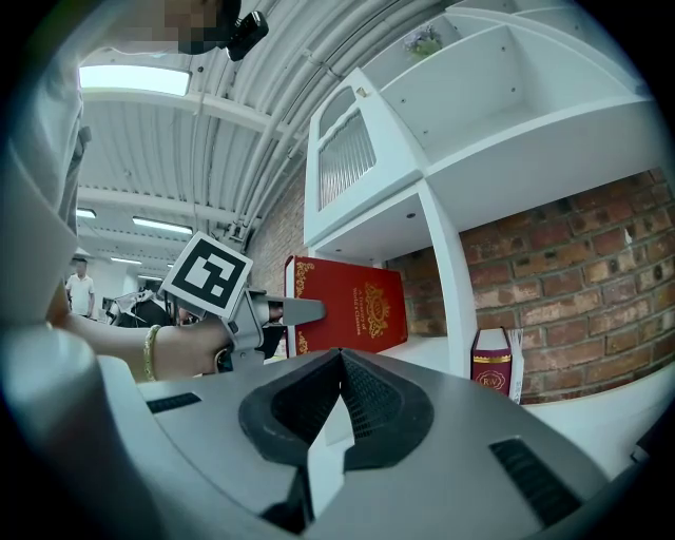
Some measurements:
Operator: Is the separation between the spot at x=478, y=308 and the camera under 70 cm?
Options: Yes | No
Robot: Yes
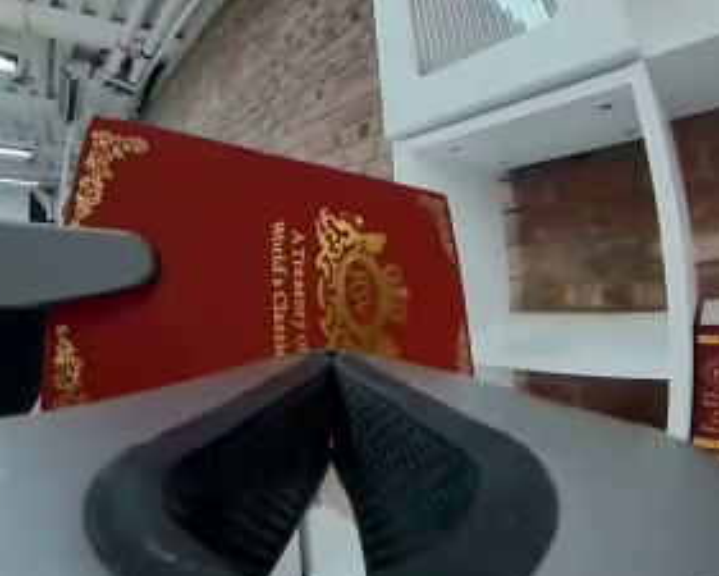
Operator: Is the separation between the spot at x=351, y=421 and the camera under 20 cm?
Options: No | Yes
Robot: Yes
